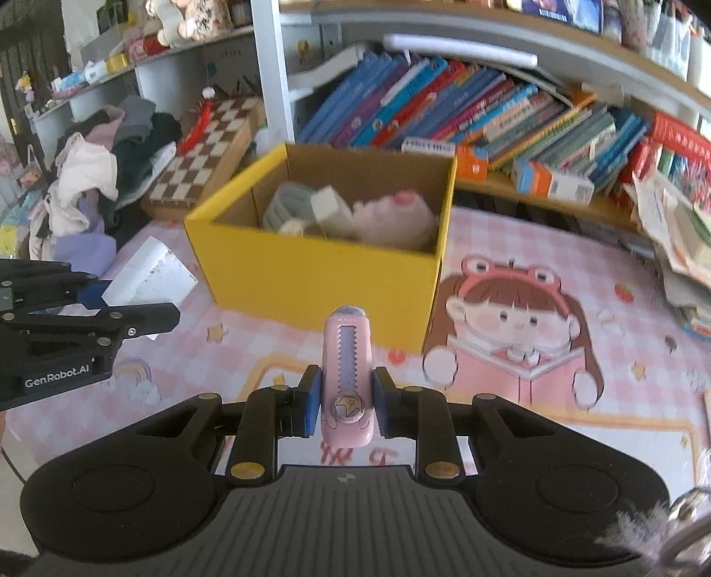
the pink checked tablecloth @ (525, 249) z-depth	42 cm.
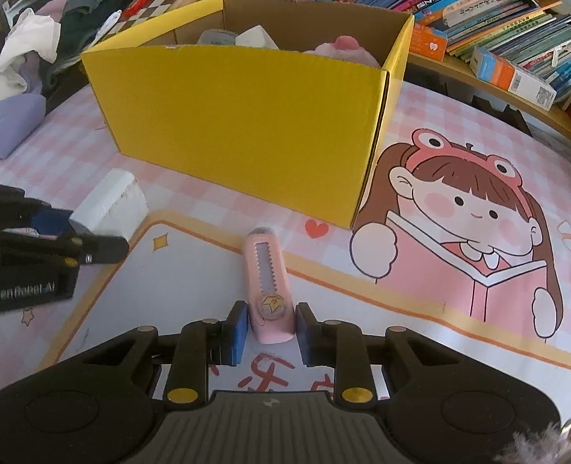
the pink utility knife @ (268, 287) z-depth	15 cm.
